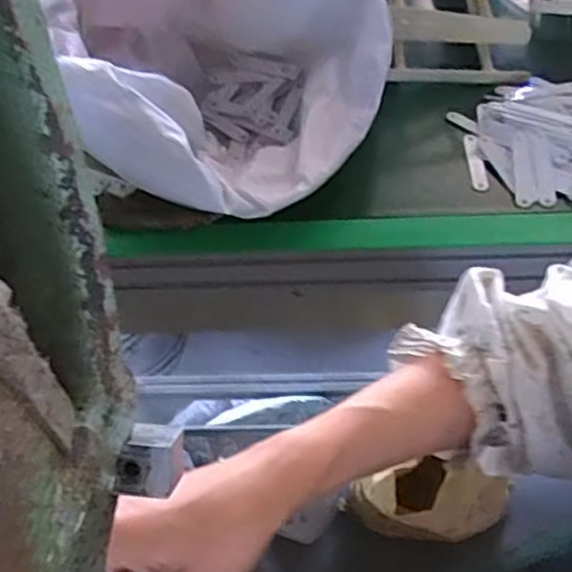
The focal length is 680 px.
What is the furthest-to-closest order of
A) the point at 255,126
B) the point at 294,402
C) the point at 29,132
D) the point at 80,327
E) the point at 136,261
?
the point at 294,402 > the point at 255,126 > the point at 136,261 > the point at 80,327 > the point at 29,132

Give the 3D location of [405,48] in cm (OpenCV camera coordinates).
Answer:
(15.6, -30.9, 91.1)

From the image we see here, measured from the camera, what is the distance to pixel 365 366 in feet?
4.826

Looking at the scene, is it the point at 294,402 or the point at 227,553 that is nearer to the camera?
the point at 227,553

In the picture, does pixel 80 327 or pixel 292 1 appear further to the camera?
pixel 292 1

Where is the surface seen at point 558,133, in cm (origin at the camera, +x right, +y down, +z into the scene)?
(30.9, -17.2, 78.7)

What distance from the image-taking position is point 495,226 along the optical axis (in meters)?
0.731

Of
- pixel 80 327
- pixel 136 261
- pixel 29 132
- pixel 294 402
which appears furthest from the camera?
pixel 294 402

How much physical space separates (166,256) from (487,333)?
0.469 meters

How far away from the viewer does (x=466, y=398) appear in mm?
343

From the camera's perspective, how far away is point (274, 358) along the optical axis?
147.3 centimetres

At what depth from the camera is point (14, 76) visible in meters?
0.164

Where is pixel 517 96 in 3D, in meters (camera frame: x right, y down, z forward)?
(0.277, -0.226, 0.834)

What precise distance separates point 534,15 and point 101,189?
633 mm

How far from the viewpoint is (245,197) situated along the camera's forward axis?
67.2 cm

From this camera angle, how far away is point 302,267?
76.2 cm

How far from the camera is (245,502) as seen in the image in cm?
30.5

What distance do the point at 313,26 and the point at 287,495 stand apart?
2.010 ft

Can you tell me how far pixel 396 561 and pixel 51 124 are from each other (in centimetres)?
129.2

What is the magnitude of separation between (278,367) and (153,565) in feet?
3.831

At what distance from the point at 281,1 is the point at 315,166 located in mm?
191

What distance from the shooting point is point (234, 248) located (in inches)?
29.30
